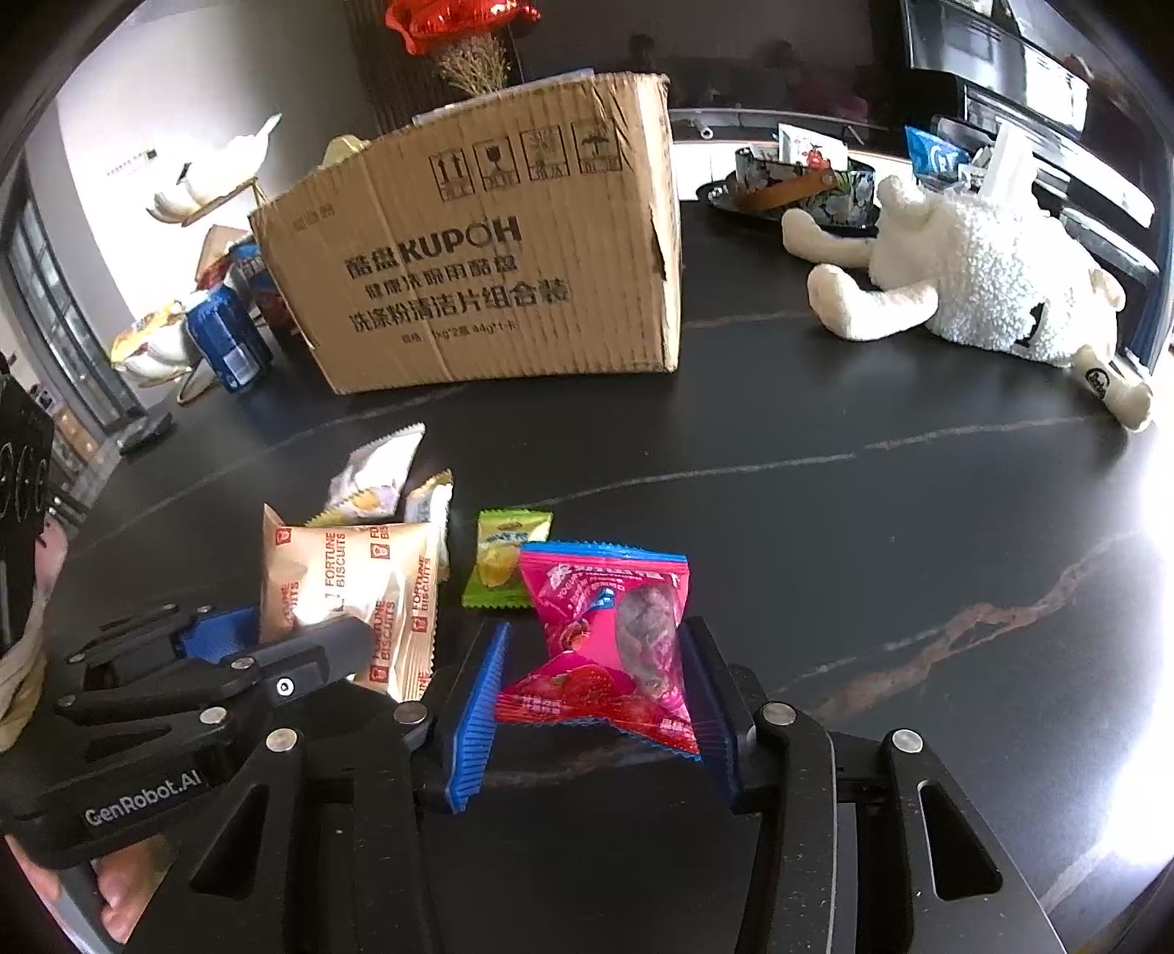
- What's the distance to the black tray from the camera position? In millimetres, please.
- 395 millimeters
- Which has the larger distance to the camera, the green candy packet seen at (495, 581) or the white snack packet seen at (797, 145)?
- The white snack packet
